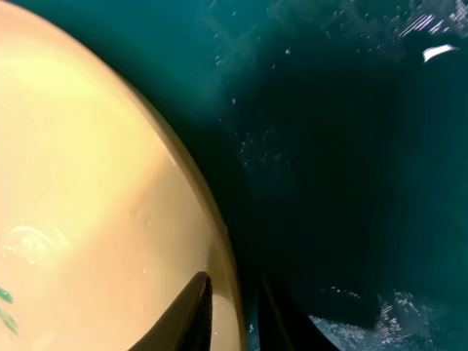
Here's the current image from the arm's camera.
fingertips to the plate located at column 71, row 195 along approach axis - 2.0 cm
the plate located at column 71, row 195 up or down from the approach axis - Up
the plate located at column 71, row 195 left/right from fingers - Left by 5.4 cm
